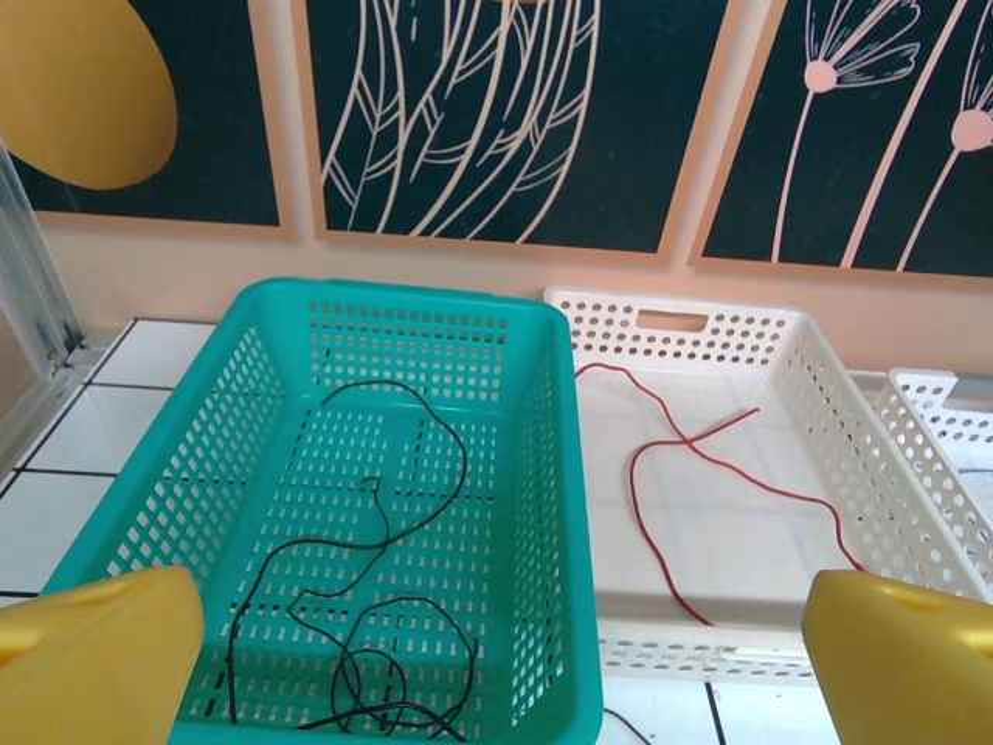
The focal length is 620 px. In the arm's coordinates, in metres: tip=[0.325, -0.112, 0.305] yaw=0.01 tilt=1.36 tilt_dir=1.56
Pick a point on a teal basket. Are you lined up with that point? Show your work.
Teal basket: pixel (567, 466)
Spot straight below the gripper: below the image
Offset right in the image ≈ 0.061 m
Offset up in the image ≈ 0.205 m
Image right, in the arm's axes = (cos(yaw), sin(yaw)) = (cos(0.01), sin(0.01)) = (1.000, 0.010)
Image up, in the arm's axes = (-sin(yaw), cos(yaw)) = (-0.010, 1.000)
Move = offset right × image right + offset up × image up = 0.061 × (1.000, 0.010) + 0.205 × (-0.010, 1.000) = (0.059, 0.206) m
Goal = tip + move = (0.325, -0.112) + (0.059, 0.206) = (0.384, 0.094) m
Length of the move = √(0.059² + 0.206²) = 0.214 m
Lined up (within 0.02 m)? 0.214 ≥ 0.02, so no
